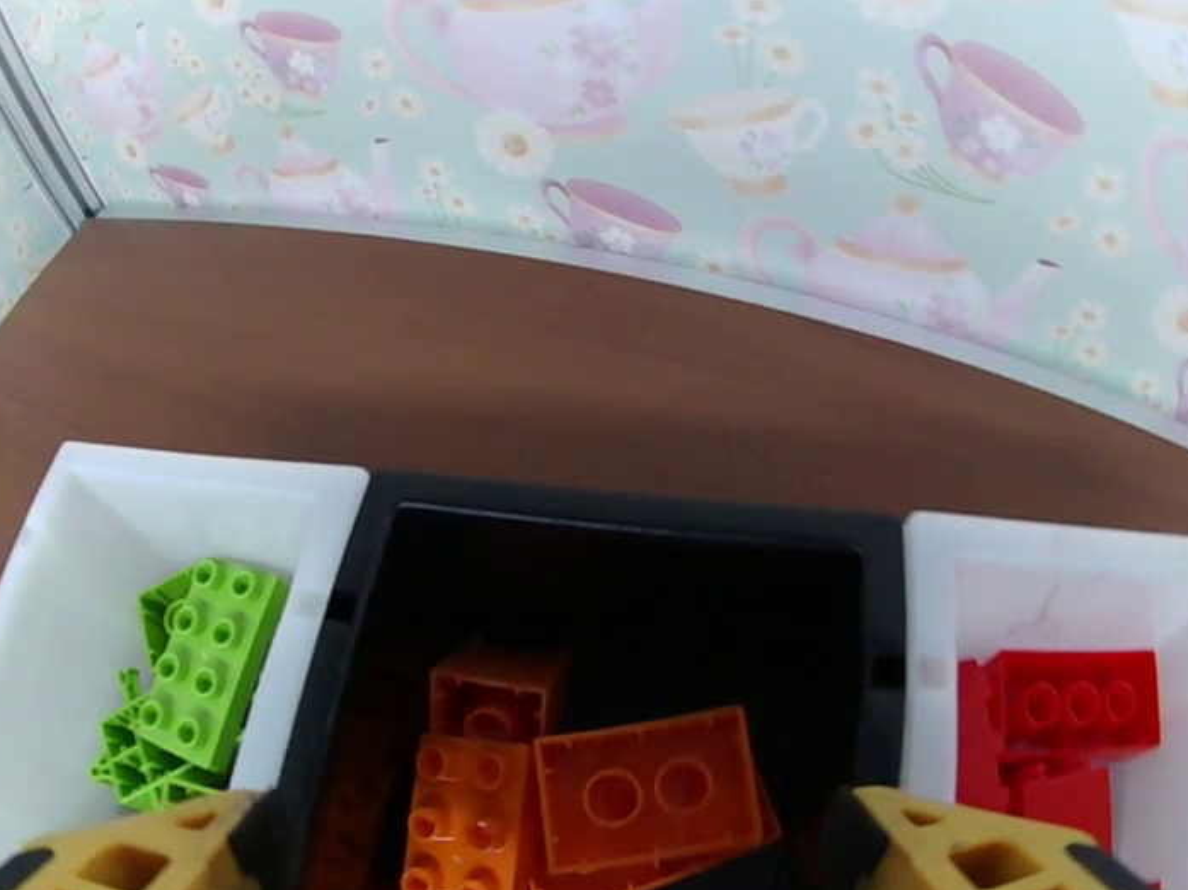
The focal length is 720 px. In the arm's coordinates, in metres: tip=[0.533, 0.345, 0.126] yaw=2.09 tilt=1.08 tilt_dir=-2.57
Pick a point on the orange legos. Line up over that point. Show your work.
Orange legos: pixel (641, 795)
Spot straight below the gripper: (615, 866)
Offset right in the image ≈ 0.008 m
Offset up in the image ≈ 0.017 m
Image right, in the arm's axes = (cos(yaw), sin(yaw)) = (cos(2.09), sin(2.09)) = (-0.496, 0.868)
Image up, in the arm's axes = (-sin(yaw), cos(yaw)) = (-0.868, -0.496)
Move = offset right × image right + offset up × image up = 0.008 × (-0.496, 0.868) + 0.017 × (-0.868, -0.496) = (-0.019, -0.001) m
Target = tip + move = (0.533, 0.345) + (-0.019, -0.001) = (0.514, 0.344) m
Length of the move = √((-0.019)² + (-0.001)²) = 0.019 m
Already lined up (within 0.02 m)? 0.019 < 0.02, so yes
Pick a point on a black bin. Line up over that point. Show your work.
Black bin: pixel (600, 505)
Spot straight below the gripper: (615, 866)
Offset right in the image ≈ 0.002 m
Offset up in the image ≈ 0.069 m
Image right, in the arm's axes = (cos(yaw), sin(yaw)) = (cos(2.09), sin(2.09)) = (-0.496, 0.868)
Image up, in the arm's axes = (-sin(yaw), cos(yaw)) = (-0.868, -0.496)
Move = offset right × image right + offset up × image up = 0.002 × (-0.496, 0.868) + 0.069 × (-0.868, -0.496) = (-0.061, -0.032) m
Target = tip + move = (0.533, 0.345) + (-0.061, -0.032) = (0.472, 0.313) m
Length of the move = √((-0.061)² + (-0.032)²) = 0.069 m
Already lined up (within 0.02 m)? 0.069 ≥ 0.02, so no
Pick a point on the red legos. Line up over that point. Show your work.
Red legos: pixel (1052, 710)
Spot straight below the gripper: (615, 866)
Offset right in the image ≈ 0.125 m
Offset up in the image ≈ 0.025 m
Image right, in the arm's axes = (cos(yaw), sin(yaw)) = (cos(2.09), sin(2.09)) = (-0.496, 0.868)
Image up, in the arm's axes = (-sin(yaw), cos(yaw)) = (-0.868, -0.496)
Move = offset right × image right + offset up × image up = 0.125 × (-0.496, 0.868) + 0.025 × (-0.868, -0.496) = (-0.084, 0.096) m
Target = tip + move = (0.533, 0.345) + (-0.084, 0.096) = (0.449, 0.441) m
Length of the move = √((-0.084)² + 0.096²) = 0.128 m
Already lined up (within 0.02 m)? 0.128 ≥ 0.02, so no
